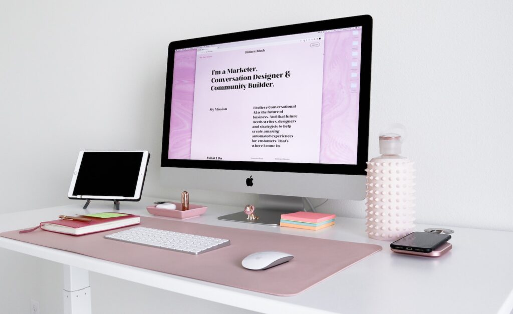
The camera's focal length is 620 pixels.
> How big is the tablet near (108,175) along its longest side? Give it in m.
0.22m
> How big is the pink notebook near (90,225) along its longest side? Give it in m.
0.24m
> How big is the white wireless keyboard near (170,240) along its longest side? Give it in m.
0.27m
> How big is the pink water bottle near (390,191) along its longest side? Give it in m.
0.23m
